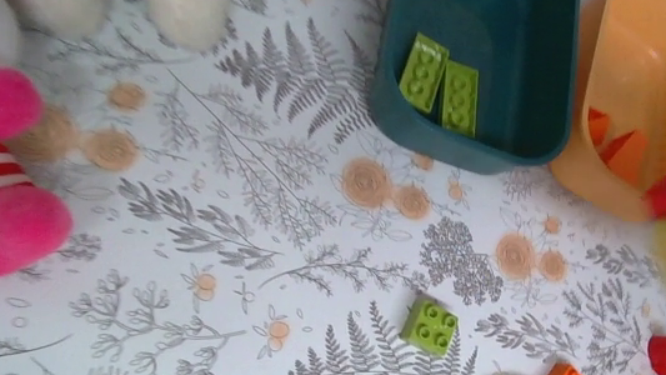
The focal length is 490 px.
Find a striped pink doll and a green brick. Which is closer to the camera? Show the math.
Striped pink doll: pixel (33, 223), depth ≈ 23.7 cm
Green brick: pixel (424, 71), depth ≈ 40.7 cm
Comparison: 23.7 < 40.7
Closer to the camera: striped pink doll
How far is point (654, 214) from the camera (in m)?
0.270
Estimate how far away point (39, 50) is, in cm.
30.6
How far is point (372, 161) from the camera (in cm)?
38.7
